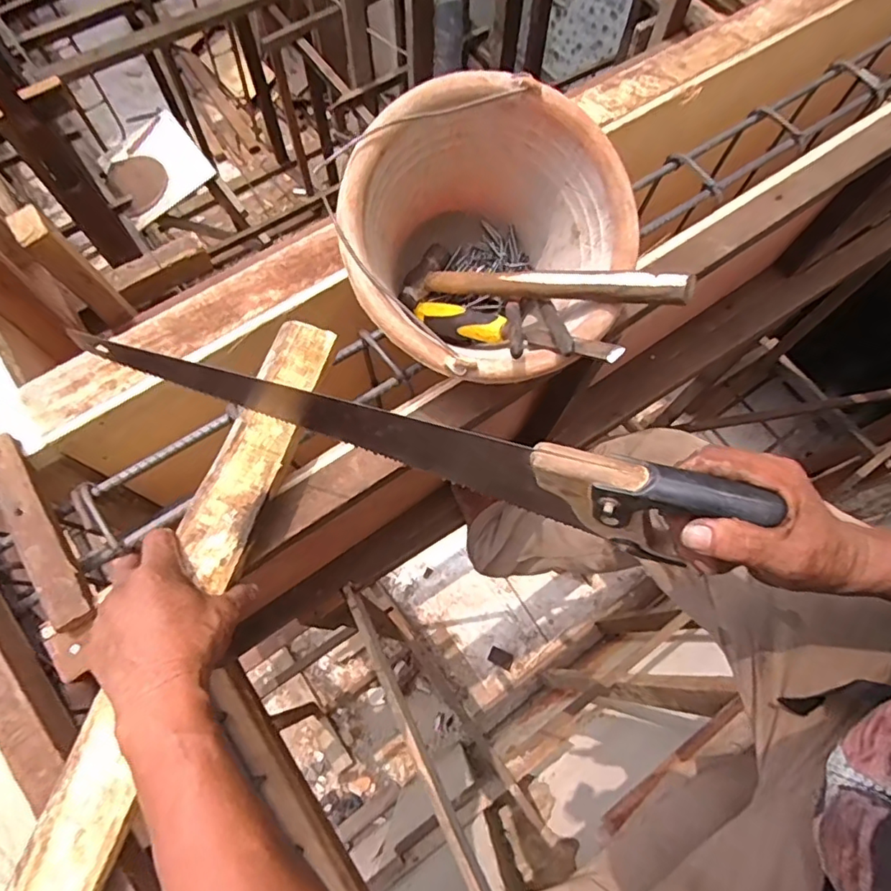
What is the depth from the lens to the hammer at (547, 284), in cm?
51.8
